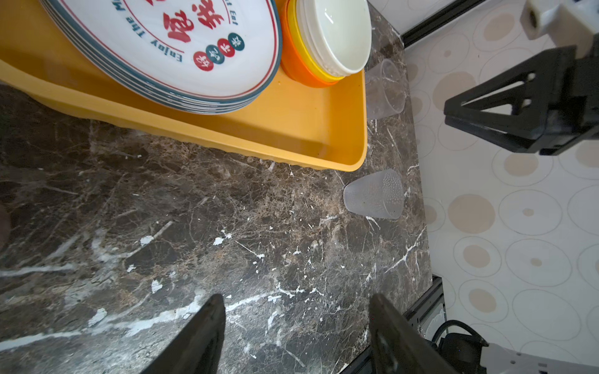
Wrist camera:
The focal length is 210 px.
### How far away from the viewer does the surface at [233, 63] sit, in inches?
8.8 in

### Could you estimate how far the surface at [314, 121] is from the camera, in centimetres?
34.2 cm

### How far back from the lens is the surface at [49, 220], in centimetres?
15.1 cm

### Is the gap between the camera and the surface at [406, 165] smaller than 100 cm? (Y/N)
Y

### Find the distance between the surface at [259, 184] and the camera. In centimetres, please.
26.6 cm

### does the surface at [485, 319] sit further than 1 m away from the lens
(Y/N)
N

